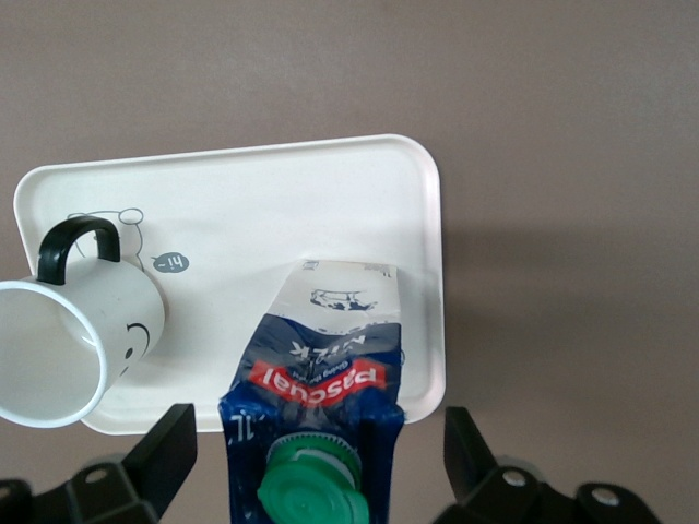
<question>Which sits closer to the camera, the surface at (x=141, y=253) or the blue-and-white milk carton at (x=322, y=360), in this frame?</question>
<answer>The blue-and-white milk carton at (x=322, y=360)</answer>
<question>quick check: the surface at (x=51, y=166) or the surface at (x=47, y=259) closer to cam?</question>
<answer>The surface at (x=47, y=259)</answer>
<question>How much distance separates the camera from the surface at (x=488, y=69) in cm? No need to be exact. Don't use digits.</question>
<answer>Twenty-eight centimetres</answer>
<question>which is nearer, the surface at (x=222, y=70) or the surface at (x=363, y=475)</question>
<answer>The surface at (x=363, y=475)</answer>
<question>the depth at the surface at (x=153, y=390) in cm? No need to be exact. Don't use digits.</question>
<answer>Thirty-five centimetres</answer>
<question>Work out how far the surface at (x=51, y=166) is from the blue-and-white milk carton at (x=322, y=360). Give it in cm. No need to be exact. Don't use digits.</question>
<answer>Twenty-seven centimetres</answer>
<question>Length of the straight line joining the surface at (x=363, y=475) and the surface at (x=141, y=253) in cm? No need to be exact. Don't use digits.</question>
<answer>Twenty-six centimetres</answer>
